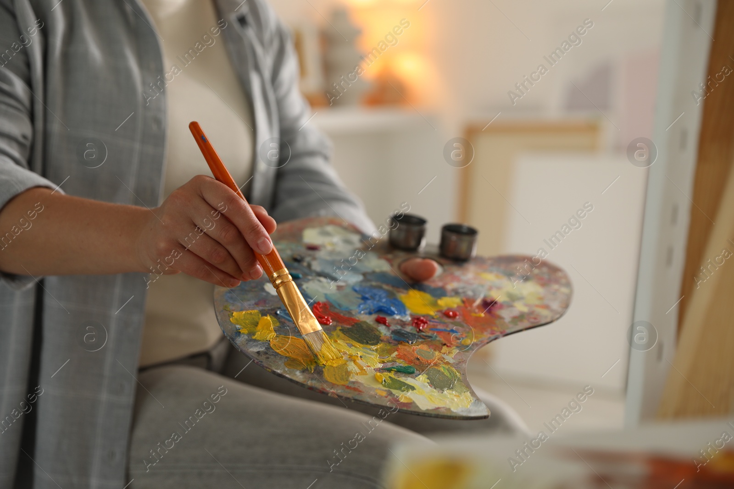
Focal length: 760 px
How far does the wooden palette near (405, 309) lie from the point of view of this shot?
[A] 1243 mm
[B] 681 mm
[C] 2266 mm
[B]
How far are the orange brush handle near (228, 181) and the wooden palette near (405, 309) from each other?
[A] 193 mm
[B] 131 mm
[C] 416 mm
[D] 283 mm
[A]
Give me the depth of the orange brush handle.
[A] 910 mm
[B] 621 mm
[B]
